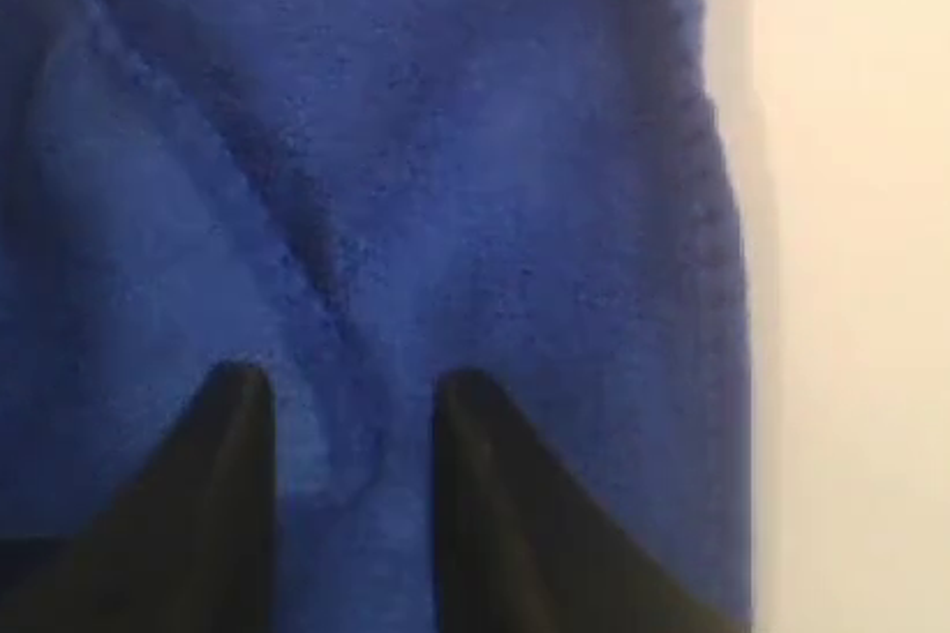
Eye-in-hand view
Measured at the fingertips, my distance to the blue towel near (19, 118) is 66 millimeters.
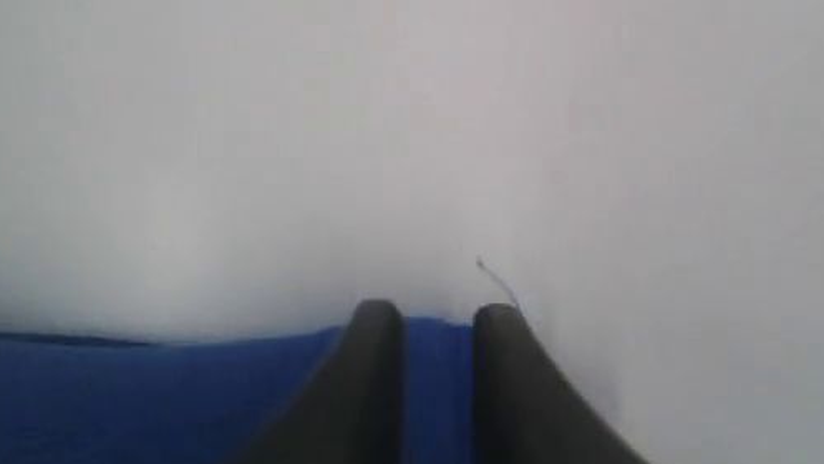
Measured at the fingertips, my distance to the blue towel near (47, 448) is 89 millimeters.
